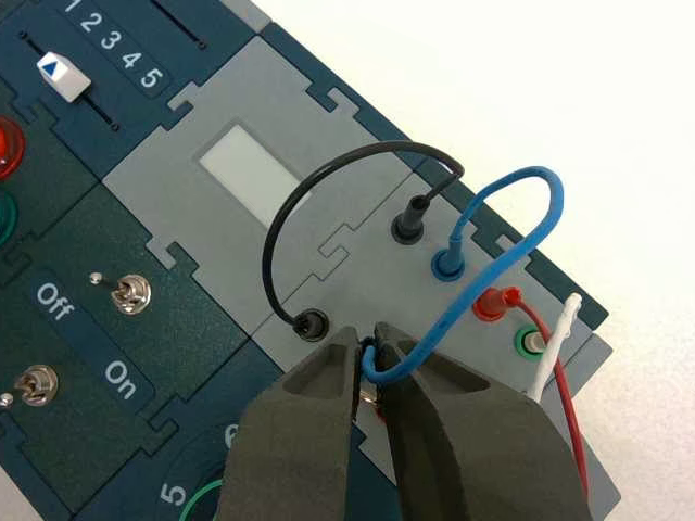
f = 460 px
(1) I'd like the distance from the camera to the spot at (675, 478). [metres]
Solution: about 0.189 m
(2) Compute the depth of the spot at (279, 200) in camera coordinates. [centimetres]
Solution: about 20.1 cm
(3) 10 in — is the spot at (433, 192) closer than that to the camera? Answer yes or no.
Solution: yes
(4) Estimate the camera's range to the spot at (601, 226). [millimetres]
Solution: about 208 mm
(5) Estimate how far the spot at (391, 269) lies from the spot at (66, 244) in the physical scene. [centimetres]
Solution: about 14.2 cm
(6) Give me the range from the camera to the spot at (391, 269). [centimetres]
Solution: about 19.4 cm
